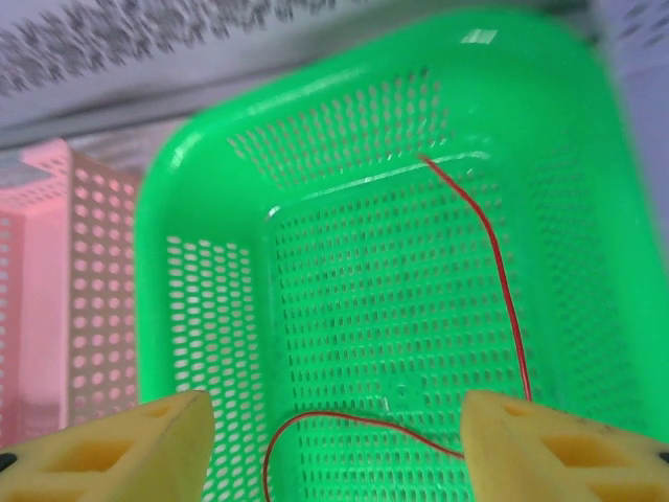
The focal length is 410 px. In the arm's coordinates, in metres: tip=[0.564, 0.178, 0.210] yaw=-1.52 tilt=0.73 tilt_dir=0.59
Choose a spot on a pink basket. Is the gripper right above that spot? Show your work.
Pink basket: at (82, 382)
Spot straight below the gripper: (458, 352)
Gap right in the picture ~ -0.268 m
Gap up in the picture ~ -0.025 m
Picture right, in the arm's axes = (cos(yaw), sin(yaw)) = (cos(-1.52), sin(-1.52)) = (0.051, -0.999)
Picture up, in the arm's axes = (-sin(yaw), cos(yaw)) = (0.999, 0.051)
Move = gap right * picture right + gap up * picture up = -0.268 * (0.051, -0.999) + (-0.025) * (0.999, 0.051) = (-0.039, 0.266) m
Target = tip + move = (0.564, 0.178) + (-0.039, 0.266) = (0.525, 0.444) m
Length of the move = sqrt((-0.039)**2 + 0.266**2) = 0.269 m
Lined up (within 0.02 m)? 0.269 >= 0.02, so no
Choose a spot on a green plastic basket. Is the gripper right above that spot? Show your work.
Green plastic basket: at (317, 274)
Spot straight below the gripper: (458, 352)
Gap right in the picture ~ -0.100 m
Gap up in the picture ~ 0.055 m
Picture right, in the arm's axes = (cos(yaw), sin(yaw)) = (cos(-1.52), sin(-1.52)) = (0.051, -0.999)
Picture up, in the arm's axes = (-sin(yaw), cos(yaw)) = (0.999, 0.051)
Move = gap right * picture right + gap up * picture up = -0.100 * (0.051, -0.999) + 0.055 * (0.999, 0.051) = (0.050, 0.103) m
Target = tip + move = (0.564, 0.178) + (0.050, 0.103) = (0.614, 0.281) m
Length of the move = sqrt(0.050**2 + 0.103**2) = 0.114 m
Lined up (within 0.02 m)? 0.114 >= 0.02, so no
